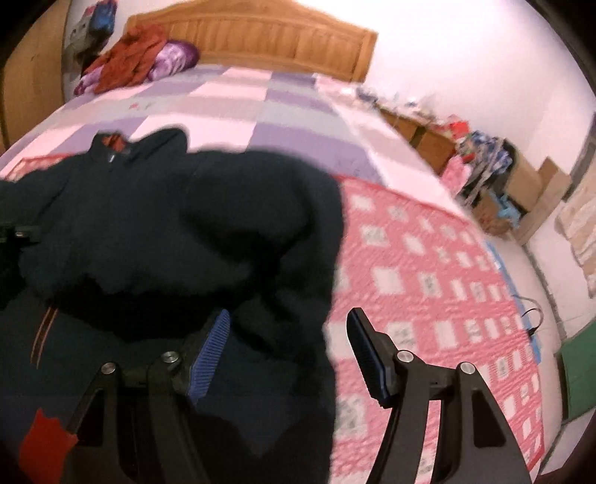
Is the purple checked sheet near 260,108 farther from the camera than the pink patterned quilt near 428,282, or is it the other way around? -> the purple checked sheet
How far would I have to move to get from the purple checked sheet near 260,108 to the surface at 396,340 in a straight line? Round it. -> about 77 cm
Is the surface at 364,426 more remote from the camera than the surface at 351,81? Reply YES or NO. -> NO
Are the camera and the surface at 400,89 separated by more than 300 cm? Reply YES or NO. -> NO
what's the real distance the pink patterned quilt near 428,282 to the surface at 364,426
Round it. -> about 23 cm
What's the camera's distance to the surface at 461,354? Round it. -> about 23 cm
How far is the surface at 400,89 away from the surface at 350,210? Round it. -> about 187 cm
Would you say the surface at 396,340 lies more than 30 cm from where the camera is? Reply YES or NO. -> NO
